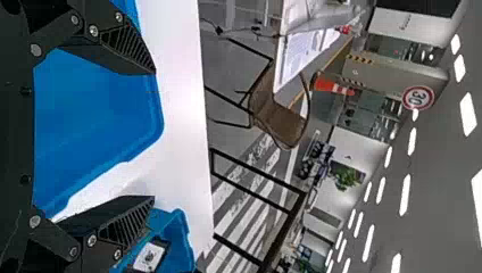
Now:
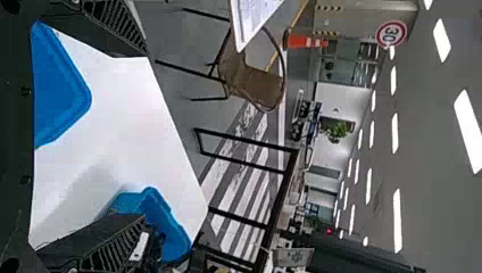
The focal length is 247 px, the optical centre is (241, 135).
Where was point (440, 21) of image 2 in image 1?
[468, 95]
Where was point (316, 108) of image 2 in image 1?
[329, 151]
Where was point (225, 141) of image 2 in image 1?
[236, 166]
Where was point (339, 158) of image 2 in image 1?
[342, 206]
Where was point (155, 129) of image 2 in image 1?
[192, 154]
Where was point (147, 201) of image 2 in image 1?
[173, 222]
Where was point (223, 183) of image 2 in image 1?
[224, 207]
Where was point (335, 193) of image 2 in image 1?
[332, 242]
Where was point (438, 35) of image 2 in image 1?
[464, 109]
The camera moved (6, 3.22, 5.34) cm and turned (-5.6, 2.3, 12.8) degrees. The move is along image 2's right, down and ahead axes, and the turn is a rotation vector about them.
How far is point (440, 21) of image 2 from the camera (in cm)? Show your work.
Same point in image 1: (468, 95)
Lens distortion: small
Without the rotation = (468, 95) rotated by (5.6, -2.3, -12.8) degrees = (440, 23)
Disparity in y = 23 − 21 = 2 px, too small to triangulate
Depth by eye ≈ 463.7 cm
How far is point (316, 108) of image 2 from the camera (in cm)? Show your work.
Same point in image 1: (329, 151)
Lens distortion: small
Without the rotation = (329, 151) rotated by (5.6, -2.3, -12.8) degrees = (317, 108)
Disparity in x = 317 − 316 = 1 px, too small to triangulate
Depth by eye ≈ 937.9 cm
